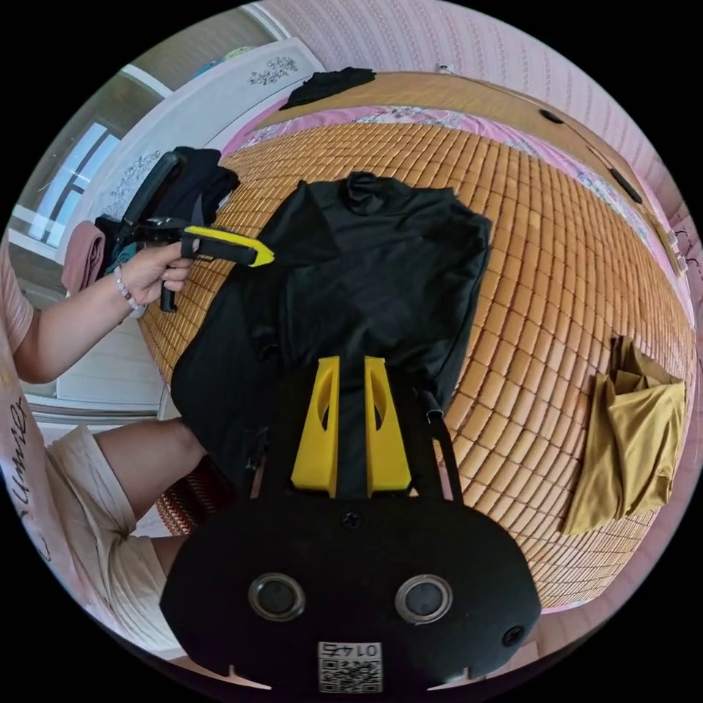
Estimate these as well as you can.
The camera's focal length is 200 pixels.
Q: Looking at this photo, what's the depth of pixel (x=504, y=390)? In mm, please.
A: 188
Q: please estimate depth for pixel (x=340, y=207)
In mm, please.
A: 275
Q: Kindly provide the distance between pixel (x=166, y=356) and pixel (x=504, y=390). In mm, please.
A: 652
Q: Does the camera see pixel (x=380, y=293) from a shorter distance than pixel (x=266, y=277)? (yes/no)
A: yes
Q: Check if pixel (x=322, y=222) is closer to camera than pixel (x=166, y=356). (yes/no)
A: yes
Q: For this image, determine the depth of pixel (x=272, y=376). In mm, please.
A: 273
